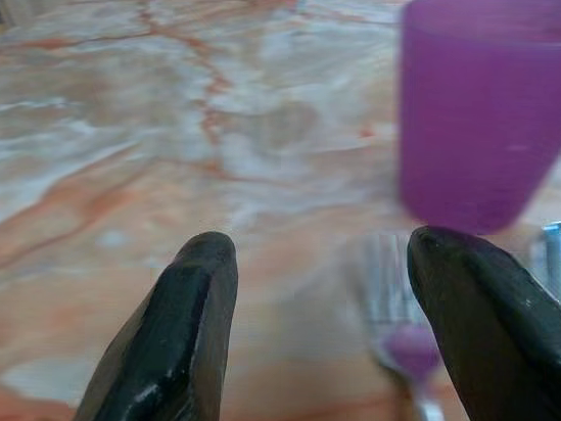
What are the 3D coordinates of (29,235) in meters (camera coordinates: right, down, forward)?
(-0.118, 0.012, 0.192)

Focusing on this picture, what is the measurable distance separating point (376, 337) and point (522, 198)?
8.0 cm

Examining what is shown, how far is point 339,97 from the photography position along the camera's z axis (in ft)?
0.959

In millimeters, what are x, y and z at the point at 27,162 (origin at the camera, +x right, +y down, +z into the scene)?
(-152, -28, 246)

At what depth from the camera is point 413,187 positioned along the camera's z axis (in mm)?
174

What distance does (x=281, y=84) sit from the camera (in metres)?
0.320

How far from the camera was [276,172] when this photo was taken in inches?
8.68

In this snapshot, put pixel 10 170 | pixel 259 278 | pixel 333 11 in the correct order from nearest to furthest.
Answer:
1. pixel 259 278
2. pixel 10 170
3. pixel 333 11

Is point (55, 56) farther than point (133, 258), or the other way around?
point (55, 56)

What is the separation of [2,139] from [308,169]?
207mm

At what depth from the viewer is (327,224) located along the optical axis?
184 millimetres

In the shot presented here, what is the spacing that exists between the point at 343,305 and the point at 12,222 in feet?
0.540

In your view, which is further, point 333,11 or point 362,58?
point 333,11

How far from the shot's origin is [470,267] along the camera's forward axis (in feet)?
0.242

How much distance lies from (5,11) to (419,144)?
3.646 feet

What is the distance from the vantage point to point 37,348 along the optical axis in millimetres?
142

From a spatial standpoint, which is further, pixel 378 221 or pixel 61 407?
pixel 378 221

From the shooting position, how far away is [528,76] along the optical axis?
4.77 inches

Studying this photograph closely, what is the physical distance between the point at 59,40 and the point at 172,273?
498 millimetres

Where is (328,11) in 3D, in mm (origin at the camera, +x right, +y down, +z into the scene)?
(58, -239, 496)

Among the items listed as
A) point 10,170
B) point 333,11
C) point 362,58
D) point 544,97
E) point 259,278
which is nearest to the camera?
point 544,97

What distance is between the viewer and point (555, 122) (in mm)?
129

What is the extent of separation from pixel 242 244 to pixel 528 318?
127 mm
